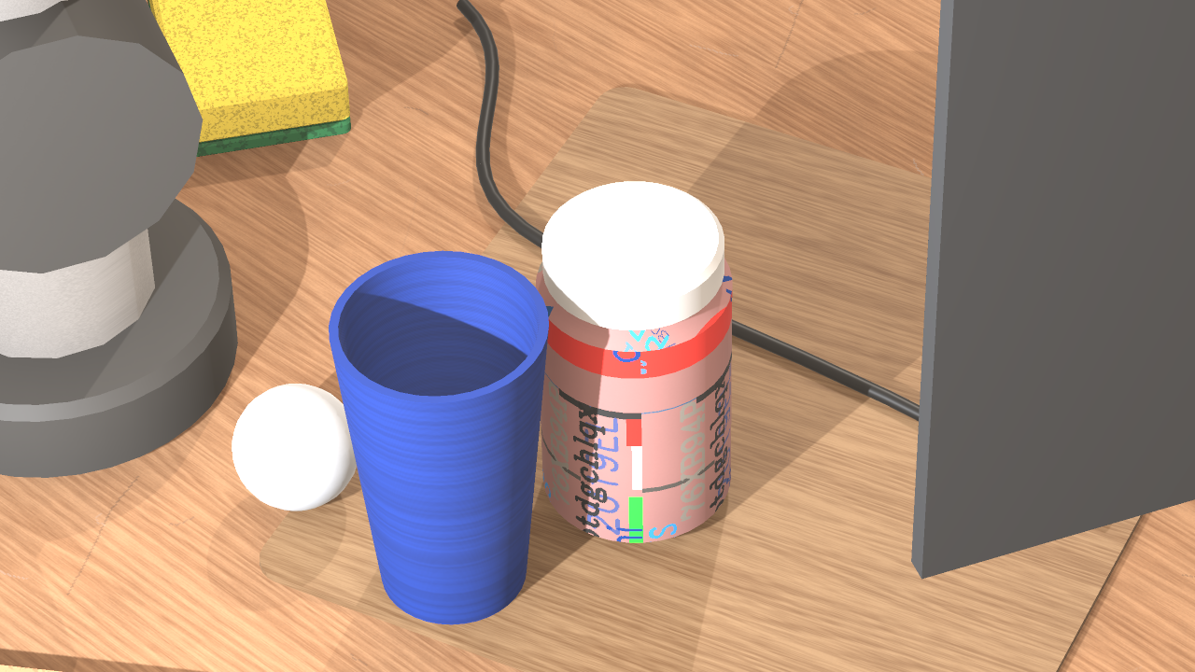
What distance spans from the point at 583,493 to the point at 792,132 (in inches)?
8.93

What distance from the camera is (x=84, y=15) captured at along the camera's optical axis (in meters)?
1.280

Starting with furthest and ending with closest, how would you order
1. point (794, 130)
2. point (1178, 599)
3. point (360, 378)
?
point (794, 130) → point (1178, 599) → point (360, 378)

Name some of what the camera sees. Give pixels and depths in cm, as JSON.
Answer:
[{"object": "jar", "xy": [636, 362], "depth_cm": 128.8}, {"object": "cup", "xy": [444, 448], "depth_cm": 126.0}]

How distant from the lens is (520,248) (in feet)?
4.790

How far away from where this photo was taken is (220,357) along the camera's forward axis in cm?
139.9

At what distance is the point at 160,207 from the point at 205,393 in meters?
0.092

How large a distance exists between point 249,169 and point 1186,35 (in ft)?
1.551

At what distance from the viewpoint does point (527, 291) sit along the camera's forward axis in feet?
4.194

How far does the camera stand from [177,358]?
137.6 centimetres

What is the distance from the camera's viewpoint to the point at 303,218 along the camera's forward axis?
4.847 ft

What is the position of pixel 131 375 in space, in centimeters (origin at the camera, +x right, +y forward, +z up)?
(-15.8, 137.0, -1.3)

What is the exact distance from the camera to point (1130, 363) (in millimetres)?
1212

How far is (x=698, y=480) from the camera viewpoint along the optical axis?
1336 mm

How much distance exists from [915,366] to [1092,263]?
24.1 centimetres

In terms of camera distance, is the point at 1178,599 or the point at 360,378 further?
the point at 1178,599

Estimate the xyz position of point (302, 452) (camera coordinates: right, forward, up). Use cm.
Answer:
(-9.8, 133.8, -3.8)

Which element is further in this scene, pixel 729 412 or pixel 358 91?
pixel 358 91
